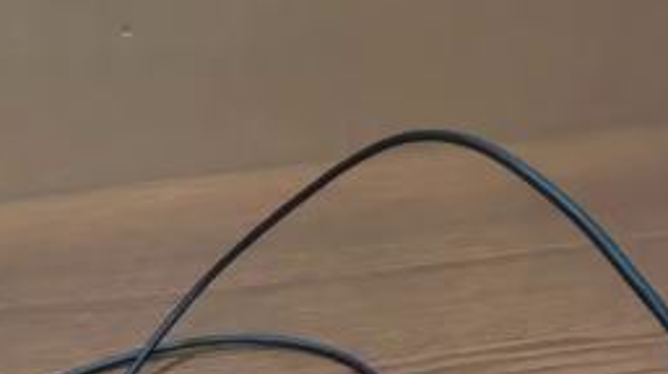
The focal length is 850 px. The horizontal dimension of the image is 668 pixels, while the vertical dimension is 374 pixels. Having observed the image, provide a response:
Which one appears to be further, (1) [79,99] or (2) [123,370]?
(1) [79,99]

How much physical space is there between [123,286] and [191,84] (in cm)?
18.0

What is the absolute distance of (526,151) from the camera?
64.9 cm

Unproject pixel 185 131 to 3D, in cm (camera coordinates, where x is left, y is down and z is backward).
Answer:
(11.1, -4.1, -62.1)

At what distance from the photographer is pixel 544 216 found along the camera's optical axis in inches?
21.83

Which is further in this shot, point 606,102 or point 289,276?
point 606,102

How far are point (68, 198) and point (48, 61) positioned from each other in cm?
10.2

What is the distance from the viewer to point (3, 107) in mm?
582

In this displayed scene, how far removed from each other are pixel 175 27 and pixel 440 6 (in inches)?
7.50

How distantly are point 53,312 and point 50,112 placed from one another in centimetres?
18.6

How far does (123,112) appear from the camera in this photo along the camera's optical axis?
605 millimetres

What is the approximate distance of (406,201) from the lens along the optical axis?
22.83 inches

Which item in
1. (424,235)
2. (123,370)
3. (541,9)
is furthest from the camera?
(541,9)

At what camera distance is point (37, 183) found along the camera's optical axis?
24.00 inches

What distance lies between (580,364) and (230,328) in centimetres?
17.2

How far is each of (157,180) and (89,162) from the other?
0.053 metres

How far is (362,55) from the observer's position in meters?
0.630

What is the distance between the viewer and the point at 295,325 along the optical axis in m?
0.450

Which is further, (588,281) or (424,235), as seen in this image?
(424,235)

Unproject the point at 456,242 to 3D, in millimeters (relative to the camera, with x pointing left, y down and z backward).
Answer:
(-71, 34, -526)

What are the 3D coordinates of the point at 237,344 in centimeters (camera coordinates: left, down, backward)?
(5.1, 8.2, -43.5)

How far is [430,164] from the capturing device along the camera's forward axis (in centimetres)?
63.2

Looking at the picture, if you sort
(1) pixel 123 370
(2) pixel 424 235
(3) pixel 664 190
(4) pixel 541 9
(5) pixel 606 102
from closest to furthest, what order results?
(1) pixel 123 370 → (2) pixel 424 235 → (3) pixel 664 190 → (4) pixel 541 9 → (5) pixel 606 102
